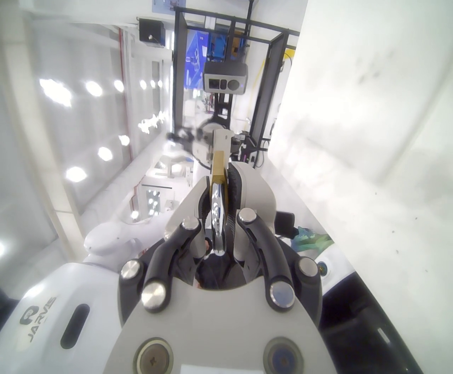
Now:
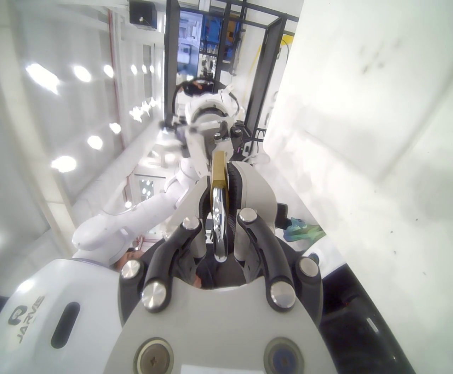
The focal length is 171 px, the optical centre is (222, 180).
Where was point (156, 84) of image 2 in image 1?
[164, 98]
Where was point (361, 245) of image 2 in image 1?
[365, 247]
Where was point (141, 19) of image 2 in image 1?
[150, 37]
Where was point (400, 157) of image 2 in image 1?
[397, 160]
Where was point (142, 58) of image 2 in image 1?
[151, 74]
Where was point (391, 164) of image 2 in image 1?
[390, 166]
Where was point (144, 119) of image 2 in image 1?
[152, 131]
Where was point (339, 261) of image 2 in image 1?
[348, 269]
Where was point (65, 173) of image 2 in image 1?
[75, 183]
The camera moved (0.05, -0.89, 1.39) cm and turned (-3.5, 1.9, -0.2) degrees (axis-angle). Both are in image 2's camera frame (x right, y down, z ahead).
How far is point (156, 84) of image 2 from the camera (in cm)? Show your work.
Match in image 1: (164, 98)
Lens distortion: small
Corrected for the turn = (164, 98) rotated by (3.5, -1.9, 0.2) degrees = (156, 83)
Parallax in y = 83 − 84 = -1 px, too small to triangulate
Estimated depth ≈ 557.6 cm
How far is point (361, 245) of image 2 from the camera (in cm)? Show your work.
Match in image 1: (365, 247)
Lens distortion: too large to triangulate
Estimated depth ≈ 20.9 cm
